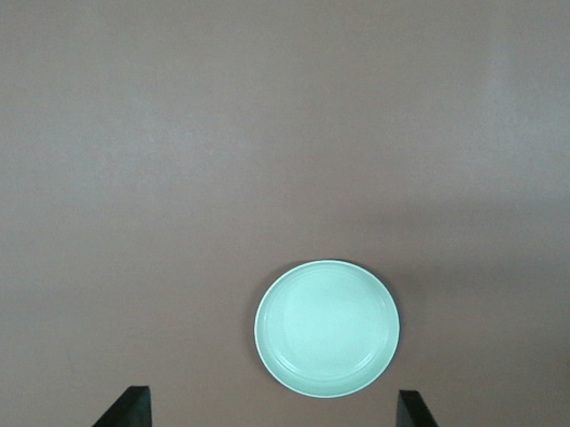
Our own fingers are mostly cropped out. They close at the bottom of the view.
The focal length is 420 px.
Q: How far forward of the tool tip is the plate at column 328, row 317, along the tool axis, in inches?
A: 16.7 inches
Q: In this wrist-cam shot, is the plate at column 328, row 317 right of the fingers?
A: yes
